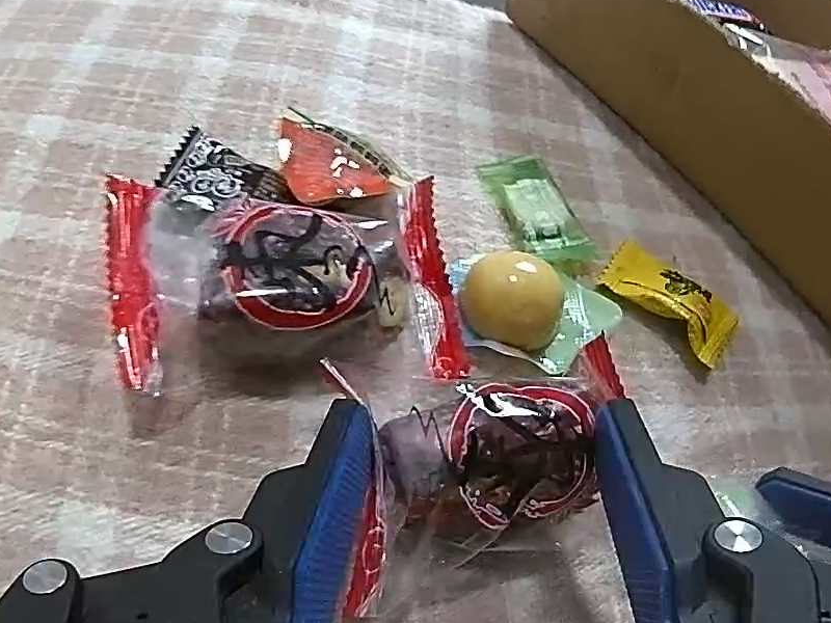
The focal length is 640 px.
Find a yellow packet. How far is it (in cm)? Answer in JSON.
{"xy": [667, 298], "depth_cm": 18.4}
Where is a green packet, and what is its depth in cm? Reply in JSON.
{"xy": [538, 210], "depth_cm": 19.8}
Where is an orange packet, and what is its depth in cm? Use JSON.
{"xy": [289, 169], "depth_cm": 15.4}
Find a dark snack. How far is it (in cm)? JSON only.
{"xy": [496, 469], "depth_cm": 10.5}
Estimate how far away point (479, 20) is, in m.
0.266
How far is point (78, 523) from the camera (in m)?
0.104
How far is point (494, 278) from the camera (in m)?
0.158
